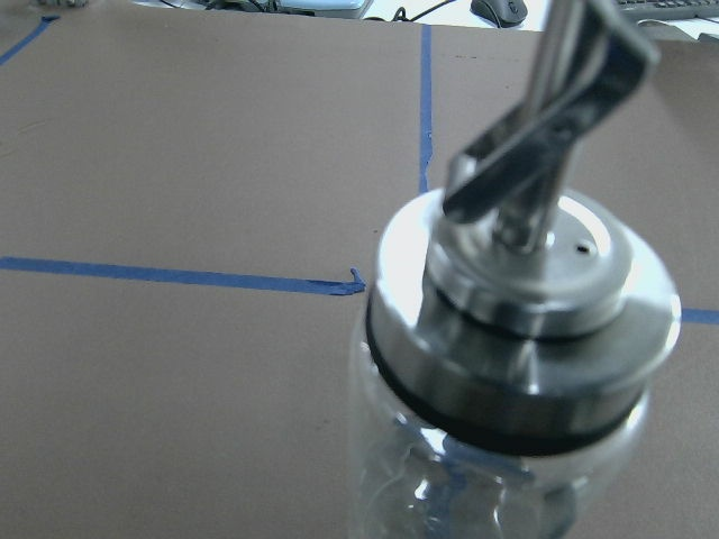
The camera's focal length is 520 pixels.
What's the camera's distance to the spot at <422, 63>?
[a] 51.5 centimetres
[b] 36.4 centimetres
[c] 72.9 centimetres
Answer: a
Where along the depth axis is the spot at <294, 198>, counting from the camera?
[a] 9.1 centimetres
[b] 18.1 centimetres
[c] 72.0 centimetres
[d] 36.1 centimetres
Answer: d
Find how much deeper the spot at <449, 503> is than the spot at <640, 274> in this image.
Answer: 2.0 centimetres.
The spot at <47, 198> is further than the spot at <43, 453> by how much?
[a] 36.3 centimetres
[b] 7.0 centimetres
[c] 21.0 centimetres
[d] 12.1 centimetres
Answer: d
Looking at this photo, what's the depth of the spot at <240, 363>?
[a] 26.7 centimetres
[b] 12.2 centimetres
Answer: a
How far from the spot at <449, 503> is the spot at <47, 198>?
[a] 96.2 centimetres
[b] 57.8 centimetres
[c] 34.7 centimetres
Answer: c
